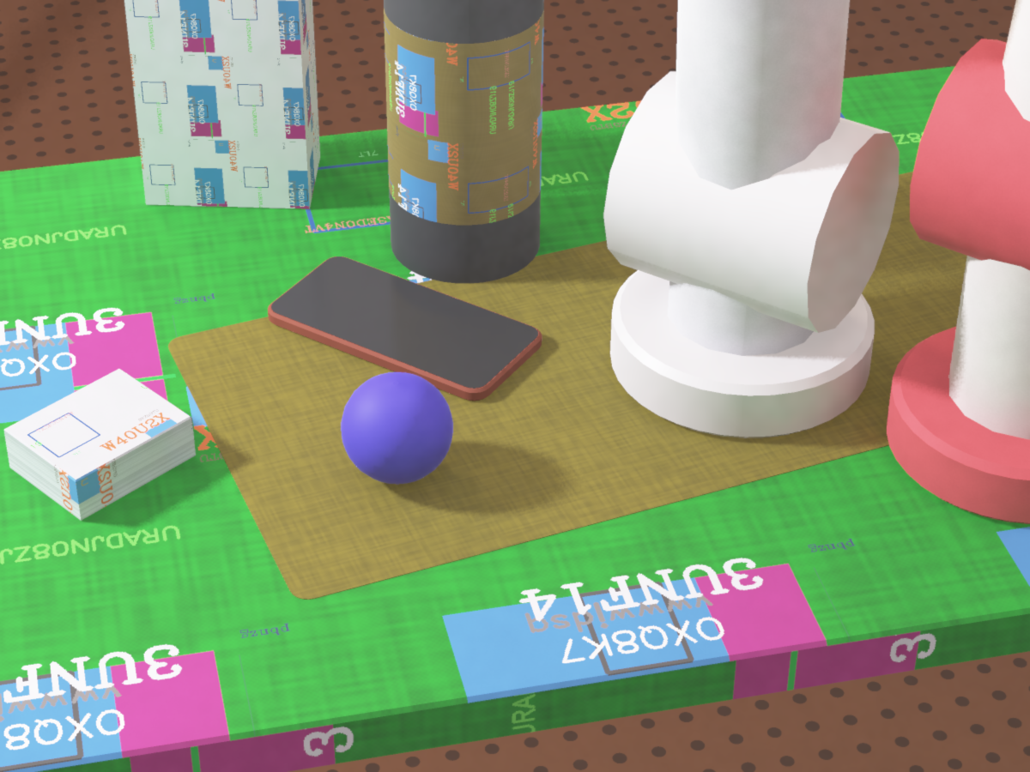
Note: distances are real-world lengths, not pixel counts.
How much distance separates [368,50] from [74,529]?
241.8 centimetres

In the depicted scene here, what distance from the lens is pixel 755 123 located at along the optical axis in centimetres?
111.6

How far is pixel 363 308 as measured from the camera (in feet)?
4.207

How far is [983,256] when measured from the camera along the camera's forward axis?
43.62 inches

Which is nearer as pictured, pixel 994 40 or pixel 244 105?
pixel 994 40

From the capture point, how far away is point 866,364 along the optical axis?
1222mm

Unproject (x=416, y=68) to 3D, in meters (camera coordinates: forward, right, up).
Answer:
(1.242, -0.053, 0.172)

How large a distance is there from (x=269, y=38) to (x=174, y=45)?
5.6 cm

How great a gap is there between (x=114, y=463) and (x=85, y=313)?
17.1 cm

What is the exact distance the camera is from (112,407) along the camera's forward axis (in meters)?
1.178

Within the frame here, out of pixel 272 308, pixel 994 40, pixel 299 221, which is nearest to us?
pixel 994 40

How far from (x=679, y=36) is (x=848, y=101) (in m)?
0.384

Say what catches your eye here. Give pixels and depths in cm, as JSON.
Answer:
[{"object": "phone", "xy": [406, 327], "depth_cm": 126.8}]

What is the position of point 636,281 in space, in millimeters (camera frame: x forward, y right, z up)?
(1258, 67, 57)

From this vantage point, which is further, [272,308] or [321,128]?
[321,128]

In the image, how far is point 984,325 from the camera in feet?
3.700

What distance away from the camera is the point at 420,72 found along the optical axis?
1242 millimetres

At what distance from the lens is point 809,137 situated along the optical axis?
1129 mm
